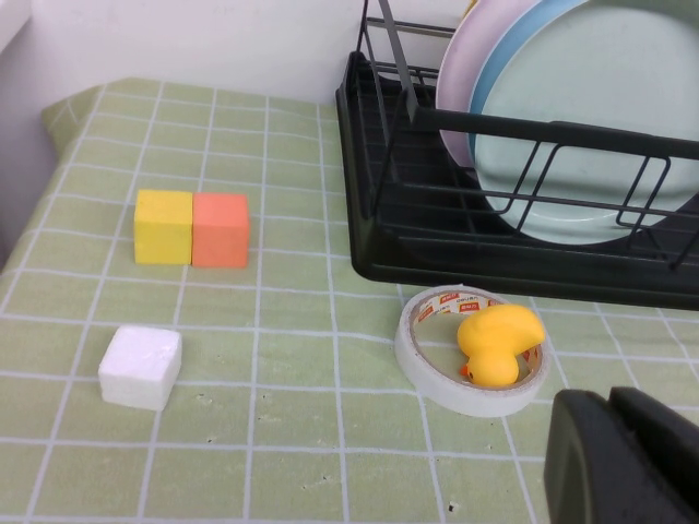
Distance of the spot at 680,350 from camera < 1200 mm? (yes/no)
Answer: yes
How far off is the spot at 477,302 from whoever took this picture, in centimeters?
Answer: 45.8 cm
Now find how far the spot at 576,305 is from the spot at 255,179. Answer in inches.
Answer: 10.9 in
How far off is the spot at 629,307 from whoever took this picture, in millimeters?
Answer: 502 mm
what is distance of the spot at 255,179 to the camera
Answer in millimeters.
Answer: 557 mm
